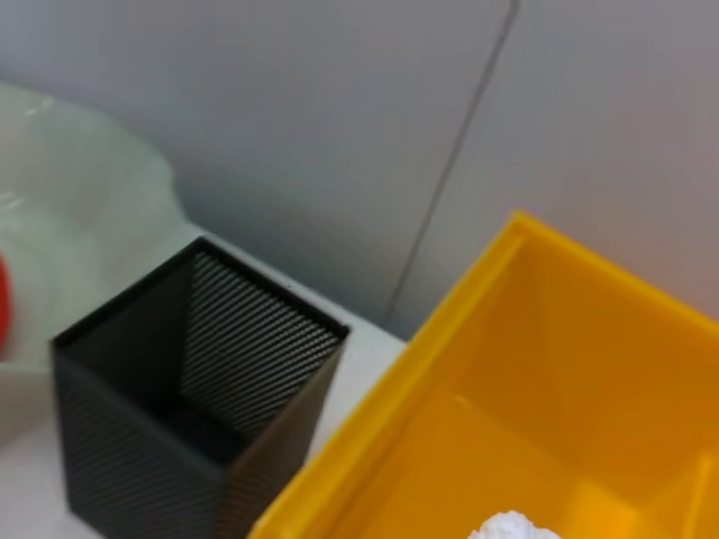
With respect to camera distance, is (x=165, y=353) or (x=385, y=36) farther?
(x=385, y=36)

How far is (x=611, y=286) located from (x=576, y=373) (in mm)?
51

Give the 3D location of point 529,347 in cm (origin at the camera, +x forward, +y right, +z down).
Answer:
(34.5, 8.2, 3.9)

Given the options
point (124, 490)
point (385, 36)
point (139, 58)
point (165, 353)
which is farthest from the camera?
point (139, 58)

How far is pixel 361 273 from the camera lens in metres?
0.436

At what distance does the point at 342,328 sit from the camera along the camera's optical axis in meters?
0.254

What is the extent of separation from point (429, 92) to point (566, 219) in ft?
0.318

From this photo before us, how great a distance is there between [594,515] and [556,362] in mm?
79

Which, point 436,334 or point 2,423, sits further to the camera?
point 2,423

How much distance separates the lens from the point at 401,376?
239 millimetres

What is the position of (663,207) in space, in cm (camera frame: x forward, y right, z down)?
(33.1, 14.3, -3.1)

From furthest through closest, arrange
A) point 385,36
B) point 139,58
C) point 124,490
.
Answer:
point 139,58
point 385,36
point 124,490

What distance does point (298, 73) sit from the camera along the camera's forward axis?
1.216 feet

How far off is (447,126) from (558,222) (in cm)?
7.7

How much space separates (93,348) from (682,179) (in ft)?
0.867

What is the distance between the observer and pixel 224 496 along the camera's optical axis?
214 mm

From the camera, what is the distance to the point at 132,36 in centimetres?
40.2

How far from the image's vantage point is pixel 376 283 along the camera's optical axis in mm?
436

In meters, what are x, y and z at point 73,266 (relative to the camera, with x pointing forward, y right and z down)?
(0.368, -0.157, -0.002)

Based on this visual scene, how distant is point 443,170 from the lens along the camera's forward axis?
0.370m

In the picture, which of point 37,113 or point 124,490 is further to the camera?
point 37,113

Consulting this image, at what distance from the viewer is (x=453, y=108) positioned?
34.6 cm

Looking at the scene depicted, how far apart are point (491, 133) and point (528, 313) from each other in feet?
0.306
